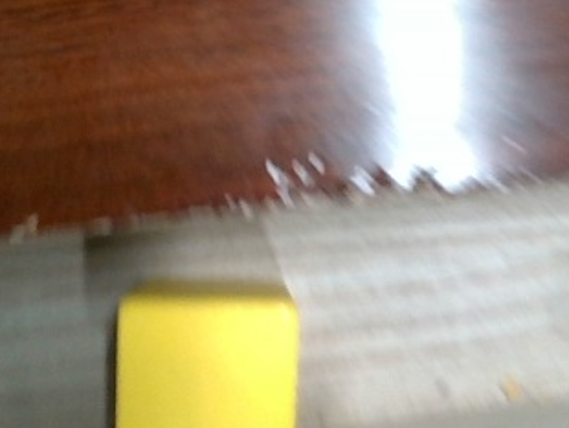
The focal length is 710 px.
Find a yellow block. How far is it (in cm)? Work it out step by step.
Position in the image: (204, 349)
Opposite edges: (116, 382), (296, 382)
Apparent span = 296 − 116 = 180 px
True span ≈ 5.1 cm
Depth = focal length × true span ÷ apparent span = 710 × 5.1 ÷ 180 = 20.1 cm
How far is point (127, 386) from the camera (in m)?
0.202
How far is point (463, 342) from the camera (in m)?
0.253
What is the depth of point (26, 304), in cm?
23.7
